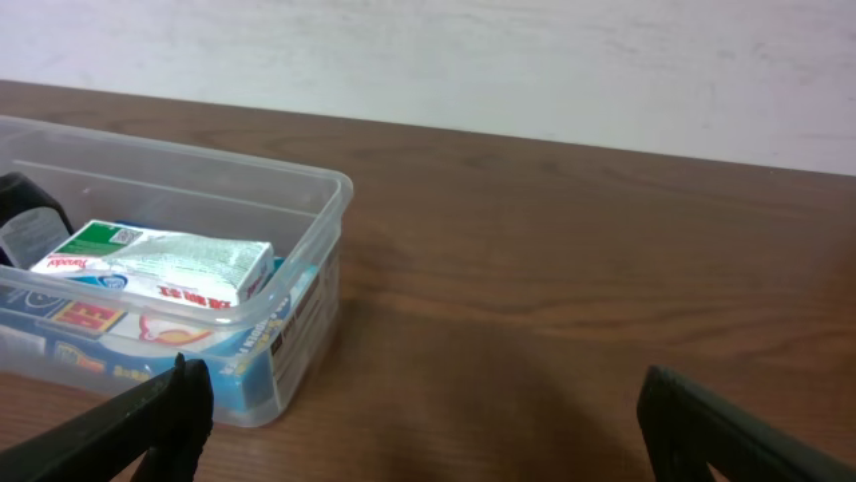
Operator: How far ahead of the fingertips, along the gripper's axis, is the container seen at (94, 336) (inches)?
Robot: The container seen at (94, 336) is 4.3 in ahead.
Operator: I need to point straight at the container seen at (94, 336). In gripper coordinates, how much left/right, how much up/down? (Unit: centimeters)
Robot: Move 17.1 cm left and 6.7 cm down.
